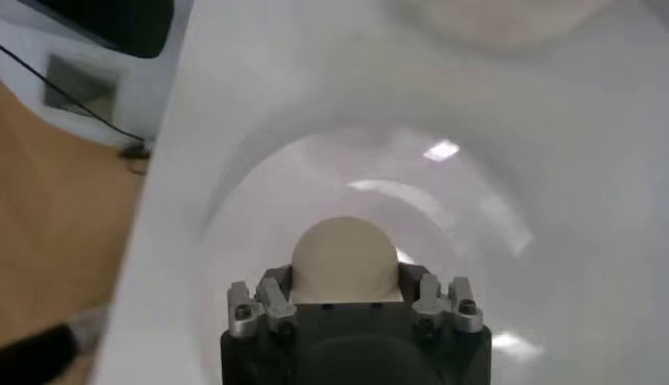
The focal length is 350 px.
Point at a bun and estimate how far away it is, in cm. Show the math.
Location: (345, 257)
Edge pixels: (292, 261), (398, 259)
Size in the image = √((398 - 292)² + (261 - 259)²) = 106 px
Physical size ≈ 7.1 cm
Distance from the camera = focal length · physical size / size in the image = 350 · 7.1 / 106 = 23.4 cm
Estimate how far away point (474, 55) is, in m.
0.347
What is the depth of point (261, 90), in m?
0.328
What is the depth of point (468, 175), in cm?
33.1
